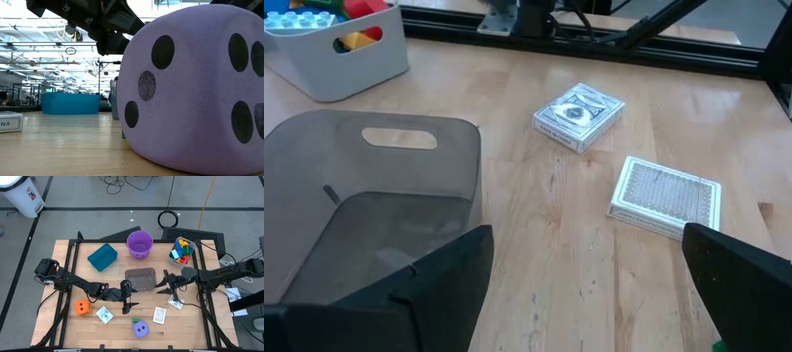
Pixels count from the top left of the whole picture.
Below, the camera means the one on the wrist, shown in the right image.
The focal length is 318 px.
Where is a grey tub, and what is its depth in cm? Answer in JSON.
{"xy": [358, 204], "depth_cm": 27.0}
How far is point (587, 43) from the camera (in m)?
0.468
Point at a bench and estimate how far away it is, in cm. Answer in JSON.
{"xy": [564, 243], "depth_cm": 26.1}
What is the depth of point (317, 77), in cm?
33.9
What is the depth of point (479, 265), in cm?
9.2
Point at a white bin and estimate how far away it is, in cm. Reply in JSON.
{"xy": [334, 54], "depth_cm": 33.5}
